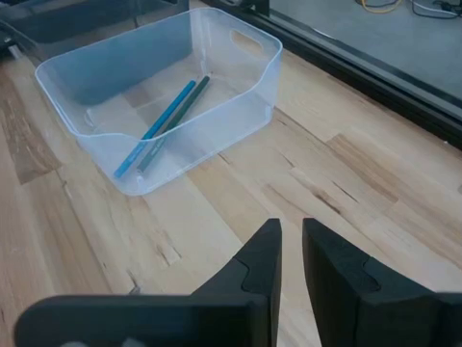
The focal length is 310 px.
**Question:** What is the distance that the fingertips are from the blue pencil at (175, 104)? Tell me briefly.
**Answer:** 283 mm away.

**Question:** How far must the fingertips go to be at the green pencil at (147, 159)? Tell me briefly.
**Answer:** About 184 mm.

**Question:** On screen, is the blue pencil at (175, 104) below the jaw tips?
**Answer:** No.

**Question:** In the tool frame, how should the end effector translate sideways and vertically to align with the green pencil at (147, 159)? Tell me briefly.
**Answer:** Move 105 mm to the left and 22 mm down.

